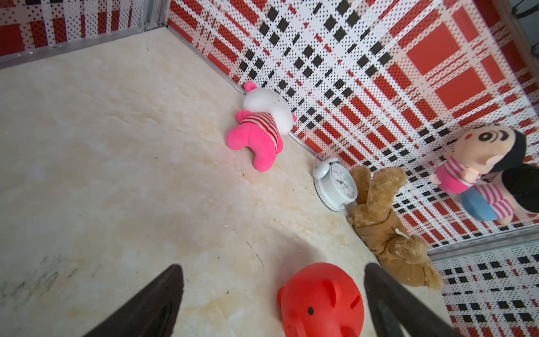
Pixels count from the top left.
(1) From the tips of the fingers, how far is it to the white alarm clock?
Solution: about 0.399m
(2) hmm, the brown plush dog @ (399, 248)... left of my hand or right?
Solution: right
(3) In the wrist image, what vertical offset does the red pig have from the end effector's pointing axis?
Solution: down 0.157m
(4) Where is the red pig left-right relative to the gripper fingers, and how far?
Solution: right 0.060m
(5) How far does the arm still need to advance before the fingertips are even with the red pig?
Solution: about 0.075m
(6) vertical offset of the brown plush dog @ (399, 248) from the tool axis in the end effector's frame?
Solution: down 0.248m
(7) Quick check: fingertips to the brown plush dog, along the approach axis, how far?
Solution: about 0.231m
